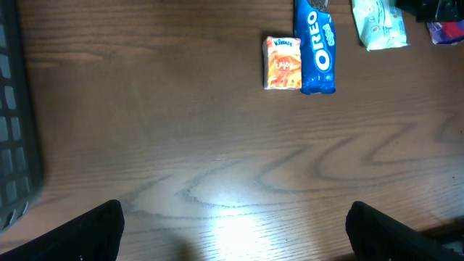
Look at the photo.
Input: is the orange packet @ (280, 48) thinner than 3.1 cm across
(Y/N)
Output: N
